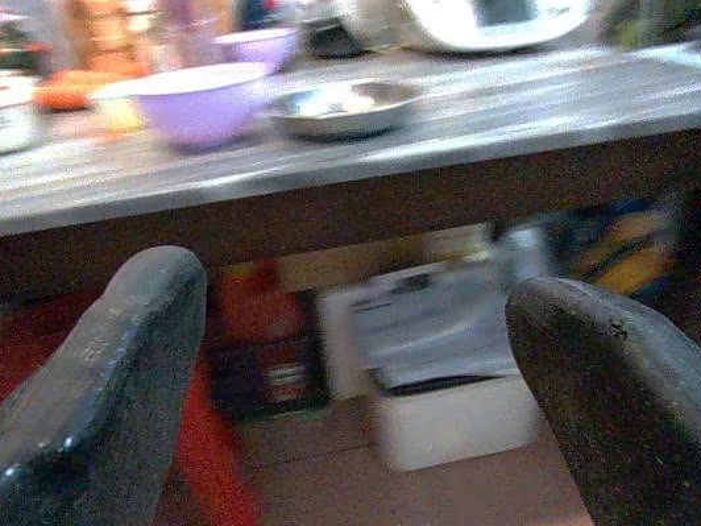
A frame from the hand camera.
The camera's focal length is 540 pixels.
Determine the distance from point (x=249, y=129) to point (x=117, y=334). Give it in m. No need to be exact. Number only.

0.52

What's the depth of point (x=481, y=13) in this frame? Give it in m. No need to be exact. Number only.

0.82

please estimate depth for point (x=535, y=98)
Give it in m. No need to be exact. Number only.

0.58

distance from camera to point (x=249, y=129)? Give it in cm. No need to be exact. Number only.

56

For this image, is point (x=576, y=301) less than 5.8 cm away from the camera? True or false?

False

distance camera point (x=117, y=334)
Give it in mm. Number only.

68

